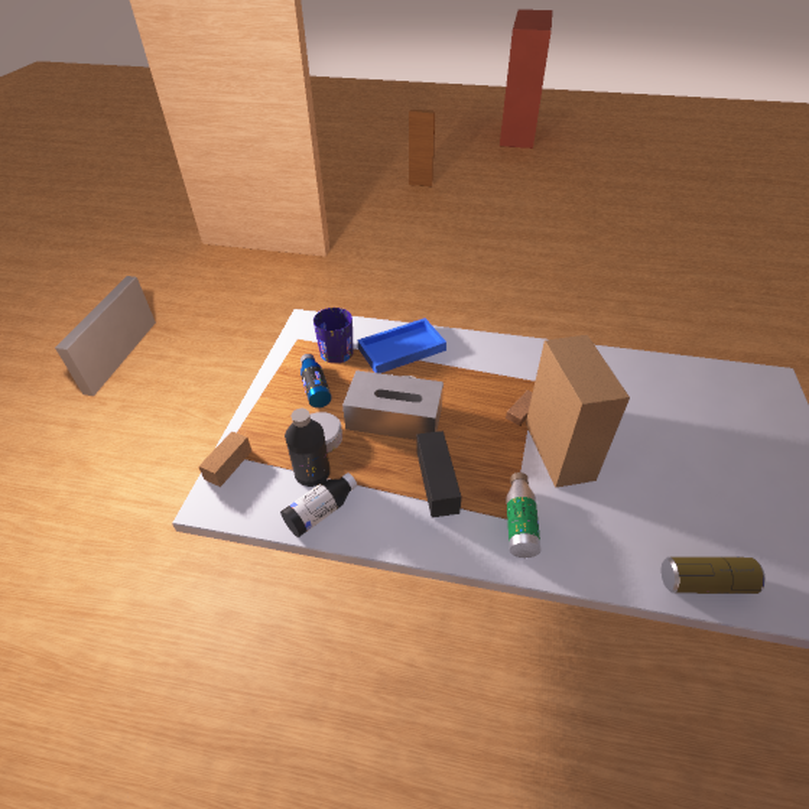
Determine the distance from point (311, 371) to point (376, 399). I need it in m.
0.174
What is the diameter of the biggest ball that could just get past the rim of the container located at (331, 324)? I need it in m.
0.081
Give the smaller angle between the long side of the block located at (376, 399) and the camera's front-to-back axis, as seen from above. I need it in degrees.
78
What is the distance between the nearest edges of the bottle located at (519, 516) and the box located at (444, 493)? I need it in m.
0.078
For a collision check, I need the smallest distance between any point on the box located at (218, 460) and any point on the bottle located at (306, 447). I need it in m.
0.098
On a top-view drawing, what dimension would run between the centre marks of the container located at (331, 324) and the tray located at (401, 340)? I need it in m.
0.148
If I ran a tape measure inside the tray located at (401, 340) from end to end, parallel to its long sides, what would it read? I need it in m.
0.159
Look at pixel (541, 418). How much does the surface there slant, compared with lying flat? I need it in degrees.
90
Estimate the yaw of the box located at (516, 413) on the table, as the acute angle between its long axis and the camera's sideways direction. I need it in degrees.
51
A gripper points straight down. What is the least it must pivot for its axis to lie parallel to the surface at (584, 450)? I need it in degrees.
0
